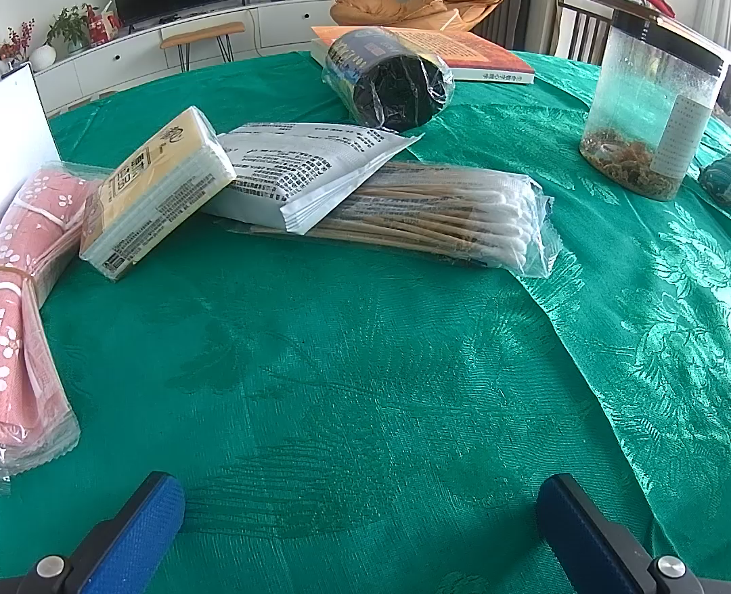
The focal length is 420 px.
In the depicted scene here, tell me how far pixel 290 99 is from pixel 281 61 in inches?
5.66

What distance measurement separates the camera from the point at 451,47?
0.385 m

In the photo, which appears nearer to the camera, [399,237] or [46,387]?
[46,387]

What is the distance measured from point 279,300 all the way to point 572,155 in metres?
0.233

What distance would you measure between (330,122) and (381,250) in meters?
0.148

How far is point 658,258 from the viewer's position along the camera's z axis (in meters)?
0.186

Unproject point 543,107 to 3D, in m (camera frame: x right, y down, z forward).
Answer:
(0.159, -0.177, 0.329)

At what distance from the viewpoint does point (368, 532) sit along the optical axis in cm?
9.8

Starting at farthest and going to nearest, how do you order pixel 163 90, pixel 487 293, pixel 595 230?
pixel 163 90
pixel 595 230
pixel 487 293

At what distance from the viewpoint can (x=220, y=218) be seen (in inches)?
7.62

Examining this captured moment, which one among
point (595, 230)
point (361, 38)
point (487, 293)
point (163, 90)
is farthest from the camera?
point (163, 90)

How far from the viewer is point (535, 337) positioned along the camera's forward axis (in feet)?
0.478

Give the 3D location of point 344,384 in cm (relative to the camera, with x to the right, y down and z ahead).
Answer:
(-0.7, 2.8, 13.1)

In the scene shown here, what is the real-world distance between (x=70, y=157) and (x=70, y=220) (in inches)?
6.30

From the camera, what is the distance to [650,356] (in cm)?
14.1

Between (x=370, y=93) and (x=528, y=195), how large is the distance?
129 millimetres

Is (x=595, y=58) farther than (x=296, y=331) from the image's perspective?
Yes

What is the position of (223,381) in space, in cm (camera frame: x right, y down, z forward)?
(-4.7, 2.7, 13.1)

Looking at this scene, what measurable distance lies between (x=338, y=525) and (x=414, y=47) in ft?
0.955

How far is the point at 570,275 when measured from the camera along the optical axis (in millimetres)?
172

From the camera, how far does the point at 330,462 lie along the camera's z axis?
113 mm

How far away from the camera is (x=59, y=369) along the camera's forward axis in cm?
13.2

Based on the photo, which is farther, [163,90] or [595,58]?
[595,58]
